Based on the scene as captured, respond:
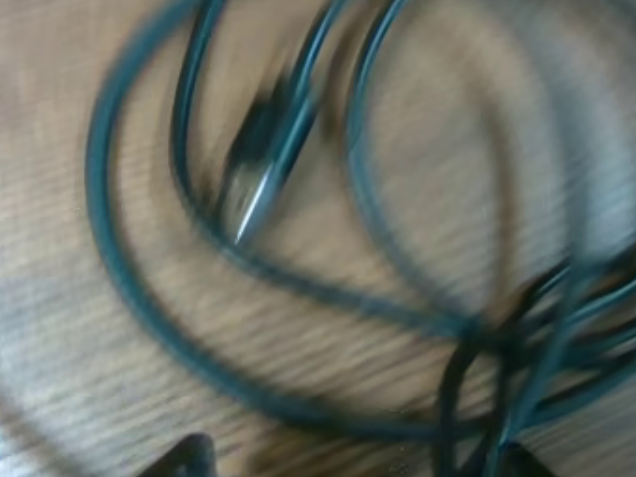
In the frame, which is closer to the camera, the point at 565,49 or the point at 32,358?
the point at 32,358

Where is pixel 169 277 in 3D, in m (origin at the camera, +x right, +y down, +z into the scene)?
(-0.028, 0.008, 0.119)

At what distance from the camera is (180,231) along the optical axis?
121mm

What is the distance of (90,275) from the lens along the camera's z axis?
11.8 centimetres

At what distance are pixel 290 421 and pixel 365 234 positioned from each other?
0.131 ft

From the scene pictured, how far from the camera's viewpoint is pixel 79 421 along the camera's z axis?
113mm

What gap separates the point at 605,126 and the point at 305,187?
7.0cm

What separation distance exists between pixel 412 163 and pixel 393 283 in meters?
0.026

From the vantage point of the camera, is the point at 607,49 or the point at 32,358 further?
the point at 607,49

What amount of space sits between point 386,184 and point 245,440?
58mm

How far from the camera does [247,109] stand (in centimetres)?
12.7

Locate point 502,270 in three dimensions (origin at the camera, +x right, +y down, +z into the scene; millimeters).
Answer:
(39, 7, 126)

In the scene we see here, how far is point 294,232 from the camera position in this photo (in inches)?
4.84

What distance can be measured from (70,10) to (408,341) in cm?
9.5

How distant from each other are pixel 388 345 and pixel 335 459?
24 mm

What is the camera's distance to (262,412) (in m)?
0.116

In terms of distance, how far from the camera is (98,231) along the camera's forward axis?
0.119 meters

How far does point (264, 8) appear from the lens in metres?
0.131

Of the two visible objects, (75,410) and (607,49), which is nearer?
(75,410)

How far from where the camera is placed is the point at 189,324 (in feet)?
0.386

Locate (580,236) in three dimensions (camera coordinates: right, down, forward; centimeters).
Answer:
(5.8, 0.0, 12.9)
